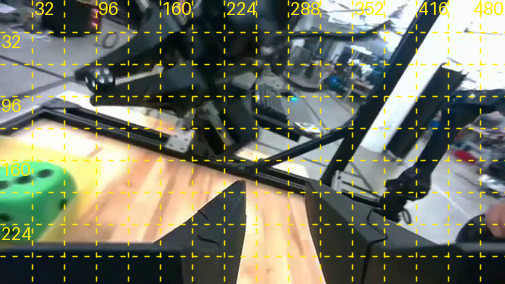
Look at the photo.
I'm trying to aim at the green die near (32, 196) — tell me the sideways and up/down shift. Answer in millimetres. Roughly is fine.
left: 279 and down: 108
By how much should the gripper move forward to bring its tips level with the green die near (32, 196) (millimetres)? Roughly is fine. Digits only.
168
